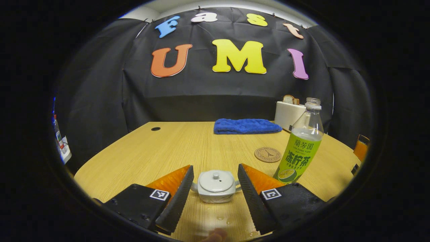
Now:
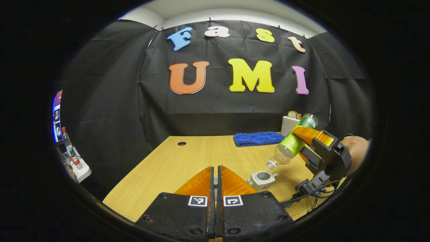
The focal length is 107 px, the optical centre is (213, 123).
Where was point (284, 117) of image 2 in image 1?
[278, 102]
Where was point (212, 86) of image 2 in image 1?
[193, 68]
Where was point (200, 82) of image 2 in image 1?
[180, 63]
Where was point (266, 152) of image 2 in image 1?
[249, 142]
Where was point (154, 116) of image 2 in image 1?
[136, 102]
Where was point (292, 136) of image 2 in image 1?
moved
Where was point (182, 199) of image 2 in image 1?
on the gripper
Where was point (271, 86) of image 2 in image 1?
[262, 67]
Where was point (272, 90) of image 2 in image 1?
[263, 71]
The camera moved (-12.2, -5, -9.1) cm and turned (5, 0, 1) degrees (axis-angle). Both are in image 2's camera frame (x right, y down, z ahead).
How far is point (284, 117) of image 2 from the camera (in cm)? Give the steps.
In image 1: (278, 102)
Lens distortion: too large to triangulate
Estimated depth: about 62.8 cm
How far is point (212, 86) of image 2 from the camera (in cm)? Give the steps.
In image 1: (193, 68)
Lens distortion: too large to triangulate
Estimated depth: about 69.6 cm
